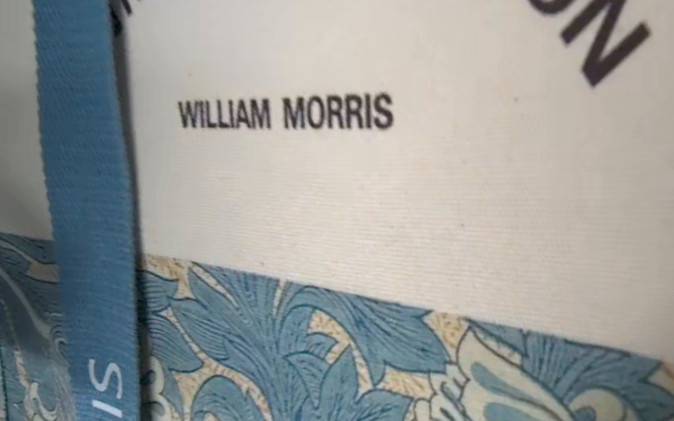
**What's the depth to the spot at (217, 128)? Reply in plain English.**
The spot at (217, 128) appears at a camera distance of 0.171 meters.

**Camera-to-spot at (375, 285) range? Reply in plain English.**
The spot at (375, 285) appears at a camera distance of 0.136 meters.

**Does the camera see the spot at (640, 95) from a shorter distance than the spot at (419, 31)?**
Yes

